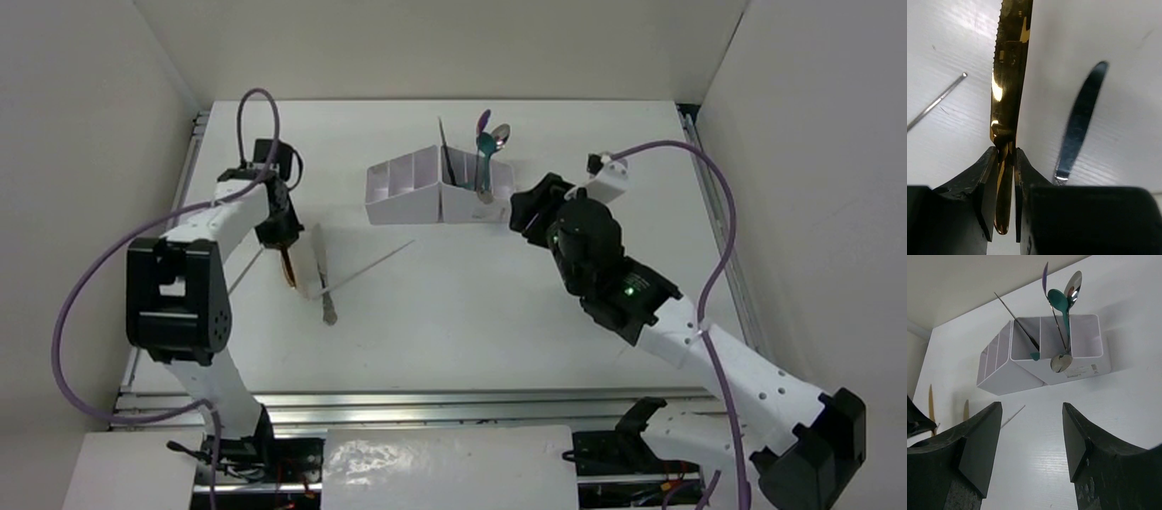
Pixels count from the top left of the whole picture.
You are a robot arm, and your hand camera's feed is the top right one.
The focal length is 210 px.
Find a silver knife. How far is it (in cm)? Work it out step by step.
Position in the image: (1080, 119)
Endpoints: (1059, 182), (1098, 63)
Apparent size = sqrt((1098 - 1059)**2 + (182 - 63)**2) = 125 px
Real size ~ 12.2 cm
Distance from the camera = focal length * real size / apparent size = 210 * 12.2 / 125 = 20.5 cm
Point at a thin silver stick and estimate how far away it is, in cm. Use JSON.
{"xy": [908, 127], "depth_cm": 20.9}
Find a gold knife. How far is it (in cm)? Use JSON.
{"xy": [1009, 79], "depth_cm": 12.0}
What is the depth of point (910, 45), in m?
0.177
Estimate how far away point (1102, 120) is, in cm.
19.0
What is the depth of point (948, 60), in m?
0.179
